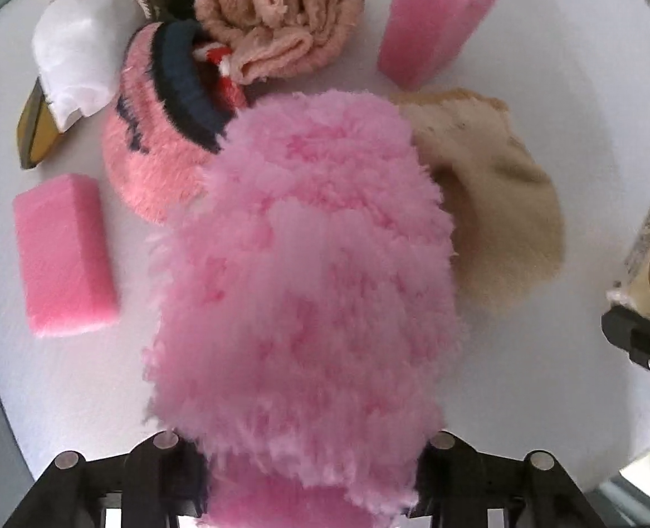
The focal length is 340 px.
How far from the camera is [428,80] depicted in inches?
5.19

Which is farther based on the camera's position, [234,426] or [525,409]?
[525,409]

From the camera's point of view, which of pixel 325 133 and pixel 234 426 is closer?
pixel 234 426

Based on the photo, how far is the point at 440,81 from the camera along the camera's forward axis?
0.437 ft

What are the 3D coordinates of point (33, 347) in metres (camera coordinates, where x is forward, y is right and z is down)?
(0.121, -0.144, 0.039)

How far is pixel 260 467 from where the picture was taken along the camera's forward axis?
7.2cm

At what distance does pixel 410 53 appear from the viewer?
11.5 cm

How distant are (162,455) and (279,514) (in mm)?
32

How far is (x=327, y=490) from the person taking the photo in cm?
7.0

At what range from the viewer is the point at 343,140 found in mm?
110

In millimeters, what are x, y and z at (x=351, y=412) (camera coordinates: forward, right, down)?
(77, 7, 35)

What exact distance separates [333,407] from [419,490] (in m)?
0.032

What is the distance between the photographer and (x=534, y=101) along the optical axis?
137mm

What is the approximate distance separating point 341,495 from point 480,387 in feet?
0.306

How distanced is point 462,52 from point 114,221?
0.178 meters

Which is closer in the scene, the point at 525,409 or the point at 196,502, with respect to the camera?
the point at 196,502

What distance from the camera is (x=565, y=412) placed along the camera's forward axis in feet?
0.463

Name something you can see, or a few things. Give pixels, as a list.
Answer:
- beige sock [496, 218]
